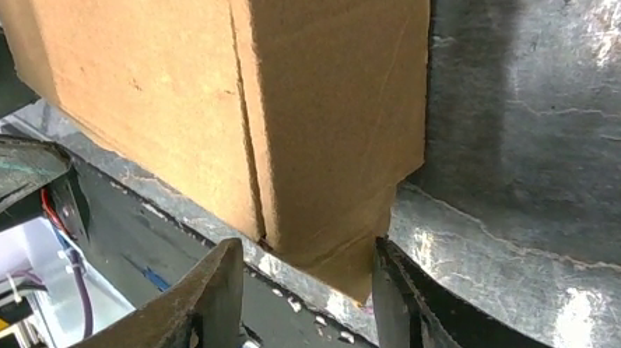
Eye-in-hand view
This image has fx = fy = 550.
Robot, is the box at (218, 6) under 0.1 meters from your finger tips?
yes
